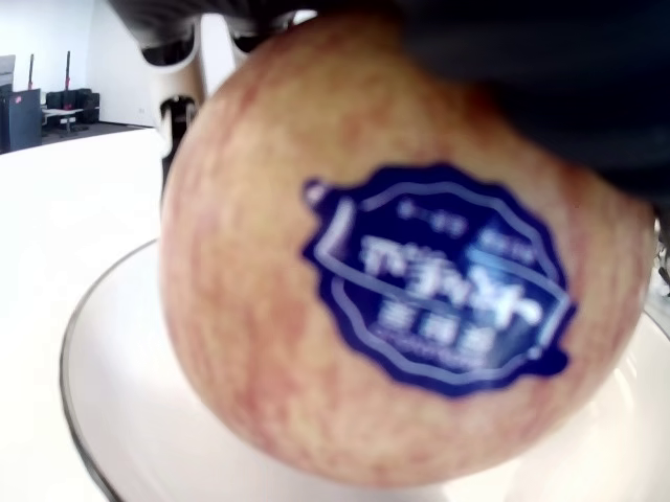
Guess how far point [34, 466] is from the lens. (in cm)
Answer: approx. 8.0 centimetres
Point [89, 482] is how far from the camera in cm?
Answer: approx. 8.3 centimetres
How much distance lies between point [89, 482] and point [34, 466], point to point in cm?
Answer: approx. 1.9 centimetres
